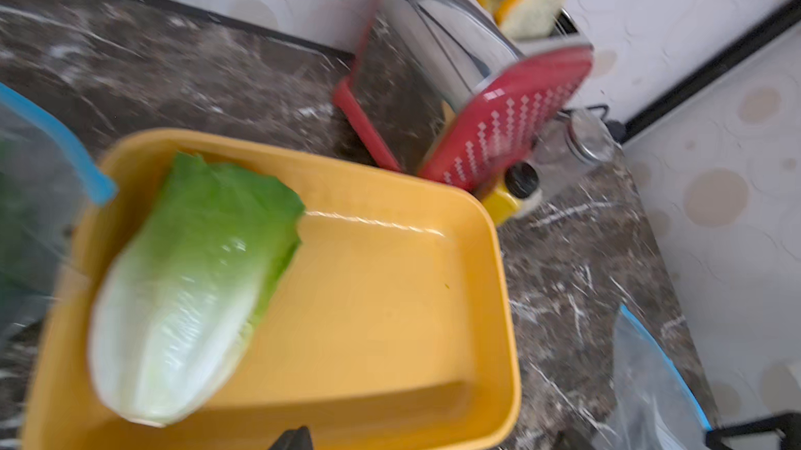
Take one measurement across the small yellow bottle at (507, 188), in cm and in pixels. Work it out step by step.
True span ≈ 4.4 cm
Edge pixels: (498, 177), (523, 207)
Span in pixels = sqrt((523 - 498)^2 + (207 - 177)^2) = 39 px
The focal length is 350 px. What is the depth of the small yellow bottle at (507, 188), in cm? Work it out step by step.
Depth = focal length * true span / span in pixels = 350 * 4.4 / 39 = 39.5 cm
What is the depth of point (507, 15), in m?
0.31
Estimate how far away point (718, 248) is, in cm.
65.8
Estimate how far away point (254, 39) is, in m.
0.42
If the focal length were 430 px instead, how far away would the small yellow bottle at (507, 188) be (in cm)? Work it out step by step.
Depth = focal length * true span / span in pixels = 430 * 4.4 / 39 = 48.5 cm
